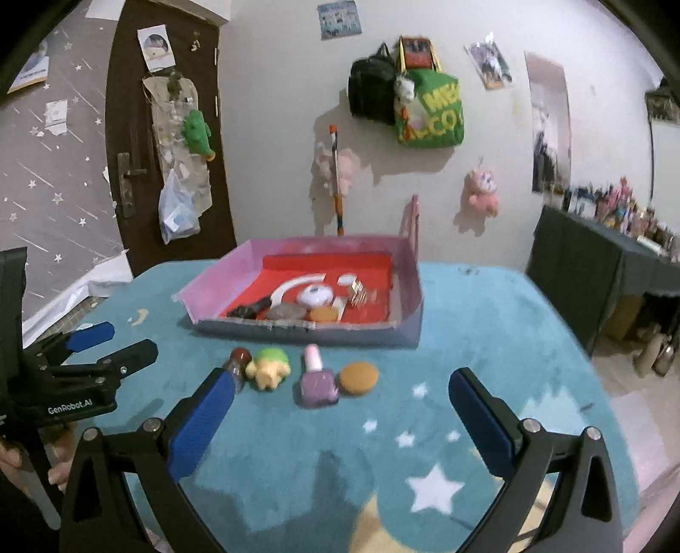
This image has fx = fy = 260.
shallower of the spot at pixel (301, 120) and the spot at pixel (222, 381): spot at pixel (222, 381)
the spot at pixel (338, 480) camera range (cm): 16.6
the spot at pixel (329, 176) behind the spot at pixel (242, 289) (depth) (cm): 71.9
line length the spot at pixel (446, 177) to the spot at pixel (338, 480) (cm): 135.4
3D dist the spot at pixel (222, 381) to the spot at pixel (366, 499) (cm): 14.4
